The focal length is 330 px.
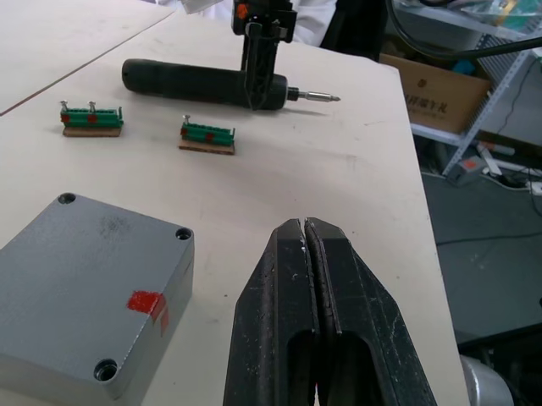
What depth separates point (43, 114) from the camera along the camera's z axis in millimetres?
294

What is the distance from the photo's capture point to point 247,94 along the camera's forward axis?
0.33 meters

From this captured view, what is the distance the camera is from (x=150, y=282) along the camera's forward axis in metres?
0.14

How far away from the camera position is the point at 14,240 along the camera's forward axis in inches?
5.60

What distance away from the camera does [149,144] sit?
0.29m

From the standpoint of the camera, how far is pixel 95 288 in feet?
0.44

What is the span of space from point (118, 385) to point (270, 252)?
0.09 metres

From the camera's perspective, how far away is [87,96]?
0.33m

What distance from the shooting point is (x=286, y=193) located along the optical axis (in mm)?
278

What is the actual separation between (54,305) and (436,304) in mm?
220

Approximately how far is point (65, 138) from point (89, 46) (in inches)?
7.66

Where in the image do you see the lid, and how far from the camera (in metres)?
[94, 262], 0.143 metres

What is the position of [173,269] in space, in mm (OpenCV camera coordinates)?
(-44, 31, 148)

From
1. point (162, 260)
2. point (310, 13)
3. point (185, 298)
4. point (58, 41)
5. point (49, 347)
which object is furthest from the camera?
point (310, 13)

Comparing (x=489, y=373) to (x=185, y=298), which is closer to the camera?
(x=185, y=298)

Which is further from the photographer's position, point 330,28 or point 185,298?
point 330,28

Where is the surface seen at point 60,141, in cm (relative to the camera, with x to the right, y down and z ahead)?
(-17.5, -4.8, 27.3)
